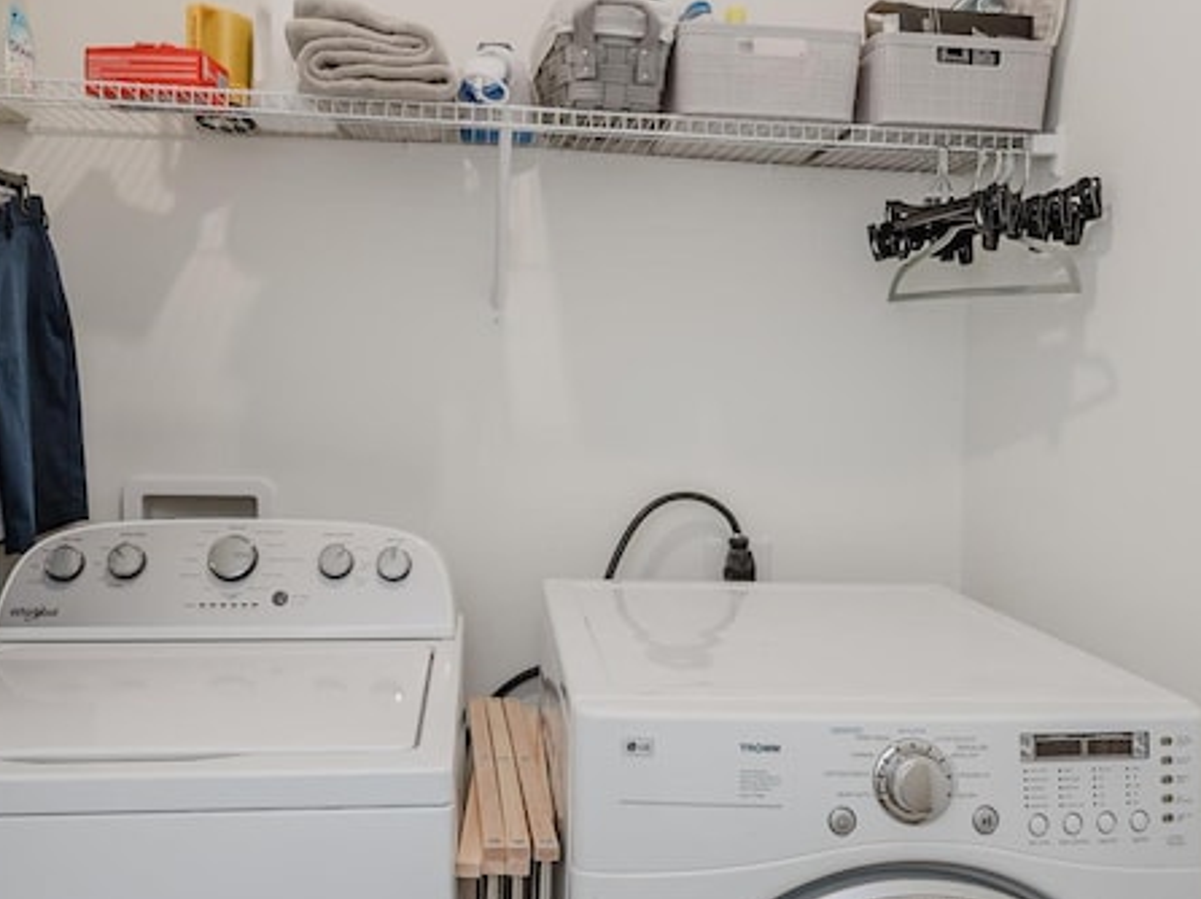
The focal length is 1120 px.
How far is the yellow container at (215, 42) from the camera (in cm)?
170.8
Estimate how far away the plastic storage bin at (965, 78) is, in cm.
170.3
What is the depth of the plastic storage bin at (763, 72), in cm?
167.9
